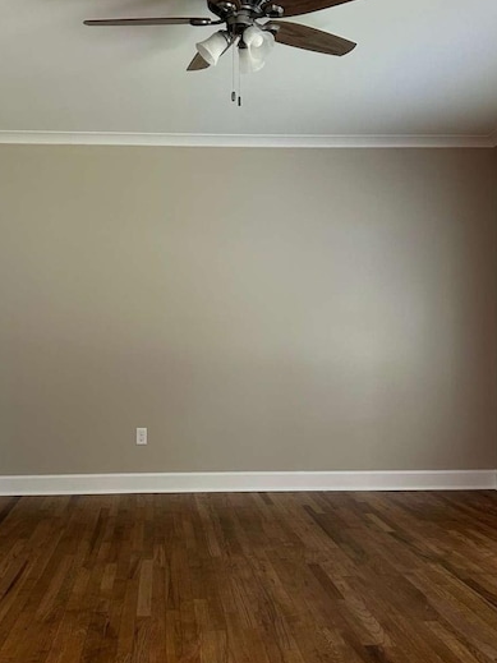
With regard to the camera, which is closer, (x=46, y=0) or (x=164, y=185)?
(x=46, y=0)

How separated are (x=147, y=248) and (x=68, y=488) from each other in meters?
1.84

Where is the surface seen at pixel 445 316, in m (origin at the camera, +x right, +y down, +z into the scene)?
(1.47, -0.11, 5.37)

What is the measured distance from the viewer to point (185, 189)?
5210 millimetres

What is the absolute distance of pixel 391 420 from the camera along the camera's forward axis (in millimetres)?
5303

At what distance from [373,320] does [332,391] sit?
618mm

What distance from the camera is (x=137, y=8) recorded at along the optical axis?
321cm

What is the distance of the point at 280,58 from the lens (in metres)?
3.75

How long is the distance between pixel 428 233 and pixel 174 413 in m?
2.33

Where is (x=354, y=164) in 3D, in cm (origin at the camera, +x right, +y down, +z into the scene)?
(79, -125, 536)

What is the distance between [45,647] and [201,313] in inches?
121

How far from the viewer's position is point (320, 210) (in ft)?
17.5

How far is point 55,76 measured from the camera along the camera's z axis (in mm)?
3973

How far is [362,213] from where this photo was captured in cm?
535

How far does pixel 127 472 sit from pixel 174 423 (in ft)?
1.61

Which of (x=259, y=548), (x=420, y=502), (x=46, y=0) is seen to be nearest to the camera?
(x=46, y=0)

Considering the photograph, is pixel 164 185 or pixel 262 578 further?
pixel 164 185

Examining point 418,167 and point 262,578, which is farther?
point 418,167

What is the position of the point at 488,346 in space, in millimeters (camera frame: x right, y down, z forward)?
(1796, 118, 5389)

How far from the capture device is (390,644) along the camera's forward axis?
2463mm

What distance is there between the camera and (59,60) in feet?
12.3

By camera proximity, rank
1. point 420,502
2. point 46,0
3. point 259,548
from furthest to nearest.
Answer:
point 420,502 → point 259,548 → point 46,0

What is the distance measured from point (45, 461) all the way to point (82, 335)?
95cm
